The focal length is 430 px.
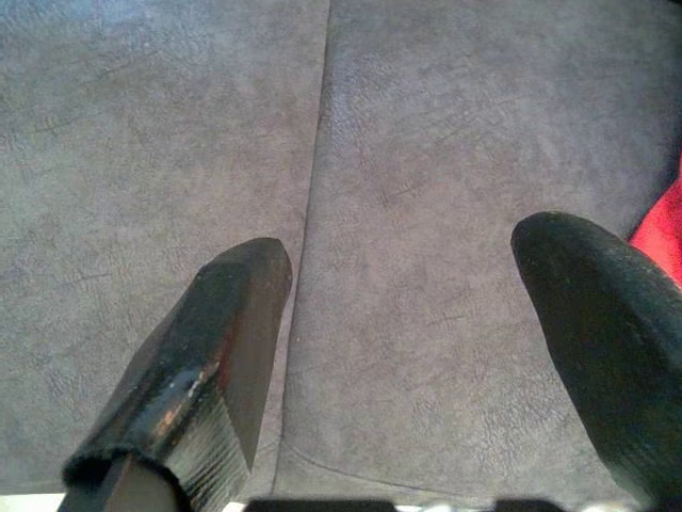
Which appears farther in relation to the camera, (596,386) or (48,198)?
(48,198)

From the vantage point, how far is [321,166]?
0.990ft

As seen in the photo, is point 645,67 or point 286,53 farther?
point 645,67

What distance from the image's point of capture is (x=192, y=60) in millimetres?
285

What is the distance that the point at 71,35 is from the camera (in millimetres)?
263

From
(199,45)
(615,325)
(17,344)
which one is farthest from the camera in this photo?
(199,45)

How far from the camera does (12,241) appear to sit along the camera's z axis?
231 mm

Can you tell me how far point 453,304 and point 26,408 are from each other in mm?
266

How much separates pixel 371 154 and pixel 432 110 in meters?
0.061

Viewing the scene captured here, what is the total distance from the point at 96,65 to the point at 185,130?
0.216ft

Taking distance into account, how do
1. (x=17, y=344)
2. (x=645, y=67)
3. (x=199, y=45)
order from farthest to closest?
(x=645, y=67) > (x=199, y=45) > (x=17, y=344)

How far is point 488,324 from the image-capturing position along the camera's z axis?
0.298 meters

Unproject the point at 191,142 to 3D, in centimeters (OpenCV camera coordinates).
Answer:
(-9.7, -6.6, 27.2)

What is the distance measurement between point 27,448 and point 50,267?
0.107 meters

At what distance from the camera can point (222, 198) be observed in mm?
274

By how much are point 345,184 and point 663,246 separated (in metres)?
0.222

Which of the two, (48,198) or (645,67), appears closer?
(48,198)

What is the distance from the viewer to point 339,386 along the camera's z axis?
0.931ft

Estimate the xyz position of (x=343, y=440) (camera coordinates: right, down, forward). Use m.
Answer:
(0.001, 0.133, 0.290)

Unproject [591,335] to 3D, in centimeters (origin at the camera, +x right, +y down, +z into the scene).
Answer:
(4.2, 1.5, 7.1)

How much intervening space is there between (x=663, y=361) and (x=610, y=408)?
0.051 ft

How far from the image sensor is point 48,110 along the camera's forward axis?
24.8 centimetres

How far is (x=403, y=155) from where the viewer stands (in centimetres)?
31.0
